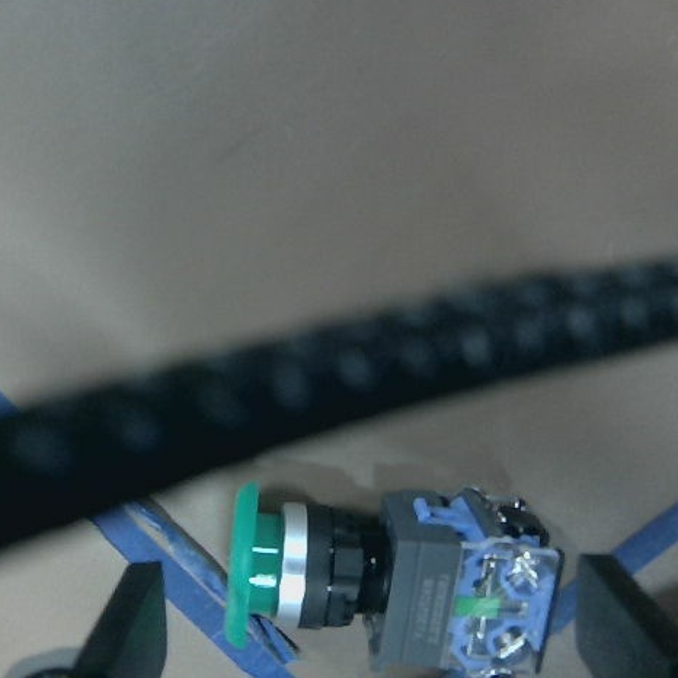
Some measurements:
**gap between jaw tips and the green-capped button @ [387, 592]? Reply in plain English.**
Straight-line range from the fingertips to the green-capped button @ [387, 592]: 0.8 centimeters.

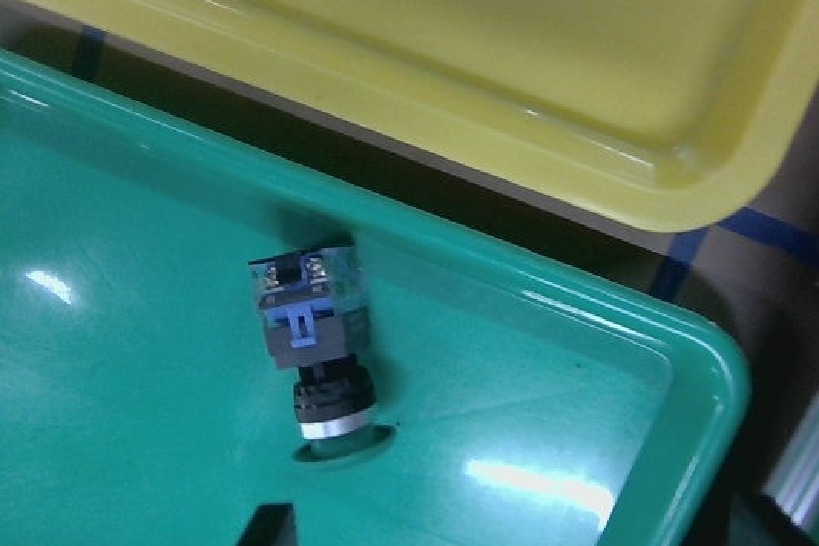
**gap between jaw tips and the green-capped button @ [316, 348]? Reply in plain English.**
Straight-line range from the fingertips to the green-capped button @ [316, 348]: 10.7 centimeters.

